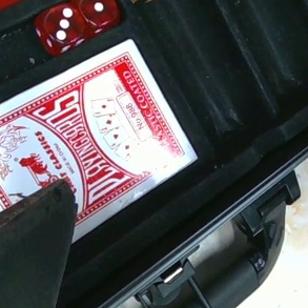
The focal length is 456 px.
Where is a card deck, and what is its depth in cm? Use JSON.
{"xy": [79, 139], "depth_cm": 19.5}
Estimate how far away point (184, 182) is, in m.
0.215
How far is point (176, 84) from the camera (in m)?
0.218
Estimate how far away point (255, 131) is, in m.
0.232
